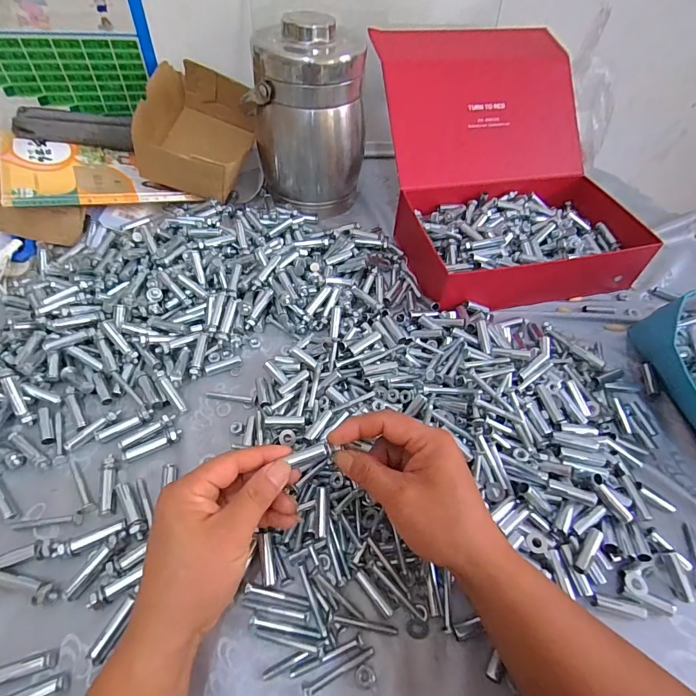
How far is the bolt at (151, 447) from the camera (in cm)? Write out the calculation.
Opposite edges: (122, 460), (181, 431)
True size ≈ 6.4 cm
Size in the image = √((181 − 122)² + (460 − 431)²) = 66 px
Focal length ≈ 390 px
Depth = focal length × true size ÷ size in the image = 390 × 6.4 ÷ 66 = 37.8 cm
